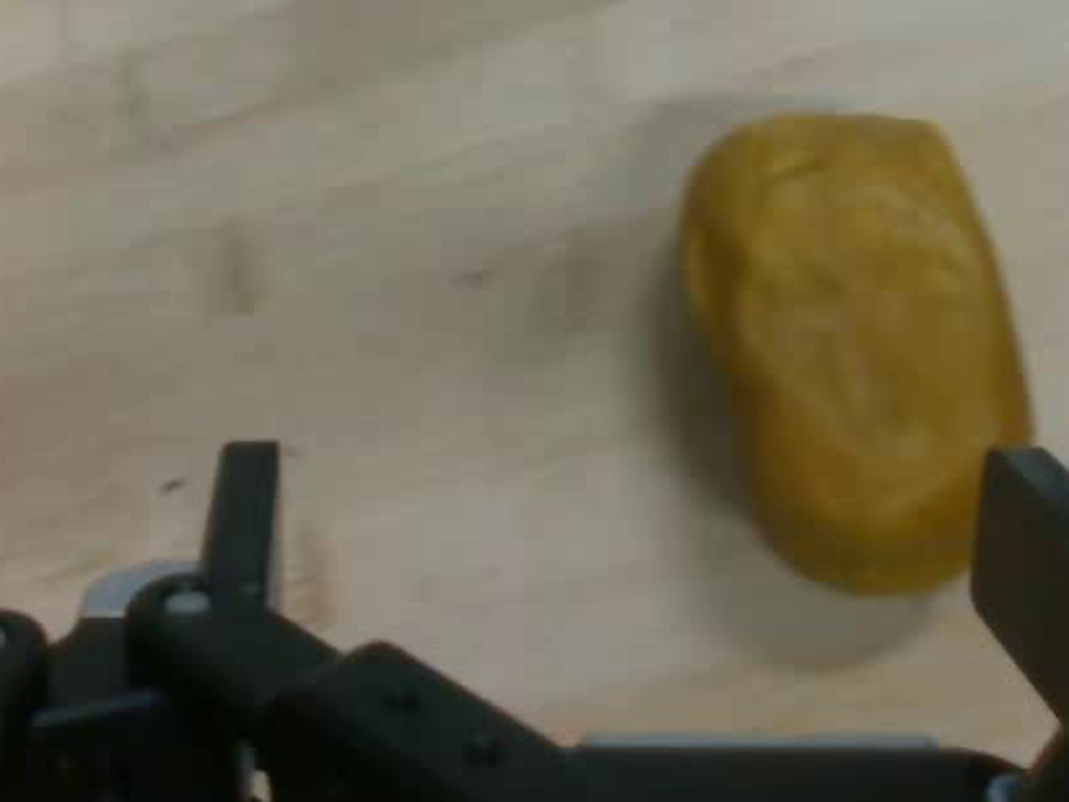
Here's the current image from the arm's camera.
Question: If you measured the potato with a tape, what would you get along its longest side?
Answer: 9.5 cm

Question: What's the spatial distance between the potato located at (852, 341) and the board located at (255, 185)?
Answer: 14.3 cm

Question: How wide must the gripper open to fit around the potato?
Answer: 5.4 cm

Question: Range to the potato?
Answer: 29.7 cm

